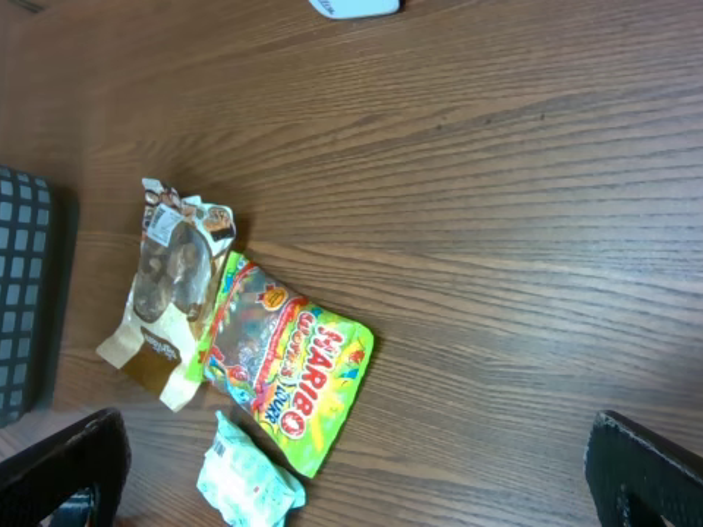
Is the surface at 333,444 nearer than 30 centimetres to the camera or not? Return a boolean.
False
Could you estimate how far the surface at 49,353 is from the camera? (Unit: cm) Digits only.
67.3
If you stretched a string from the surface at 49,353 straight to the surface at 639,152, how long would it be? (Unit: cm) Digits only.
74.5
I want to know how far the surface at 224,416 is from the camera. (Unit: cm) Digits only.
46.7
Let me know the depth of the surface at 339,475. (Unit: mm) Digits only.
411
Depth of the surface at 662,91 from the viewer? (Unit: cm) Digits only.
30.0
